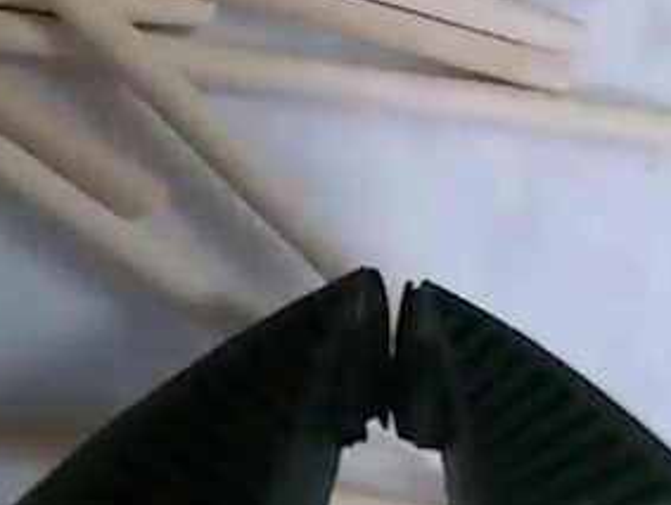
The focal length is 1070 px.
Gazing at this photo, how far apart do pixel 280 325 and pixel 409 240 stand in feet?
0.101

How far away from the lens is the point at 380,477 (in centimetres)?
14.7

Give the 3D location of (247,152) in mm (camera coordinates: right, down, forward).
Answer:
(-11, -13, 138)

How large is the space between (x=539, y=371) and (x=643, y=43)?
66 mm

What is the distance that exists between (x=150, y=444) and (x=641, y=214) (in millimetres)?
84

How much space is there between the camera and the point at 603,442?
0.332ft

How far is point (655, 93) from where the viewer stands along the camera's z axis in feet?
0.510

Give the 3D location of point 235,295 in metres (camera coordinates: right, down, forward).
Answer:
(-0.013, 0.005, 0.143)

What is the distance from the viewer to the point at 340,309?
4.96 inches

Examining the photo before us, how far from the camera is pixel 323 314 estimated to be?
125mm

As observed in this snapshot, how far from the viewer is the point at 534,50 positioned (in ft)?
0.485

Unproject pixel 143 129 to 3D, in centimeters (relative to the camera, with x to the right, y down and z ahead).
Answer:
(-2.5, -1.6, 14.1)

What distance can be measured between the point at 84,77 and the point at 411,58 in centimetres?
4.4

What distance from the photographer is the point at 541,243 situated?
0.151 metres

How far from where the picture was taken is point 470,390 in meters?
0.110

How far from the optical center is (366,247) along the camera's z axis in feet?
0.482

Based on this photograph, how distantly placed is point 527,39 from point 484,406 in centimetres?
6.2

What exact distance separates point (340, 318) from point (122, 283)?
32 millimetres
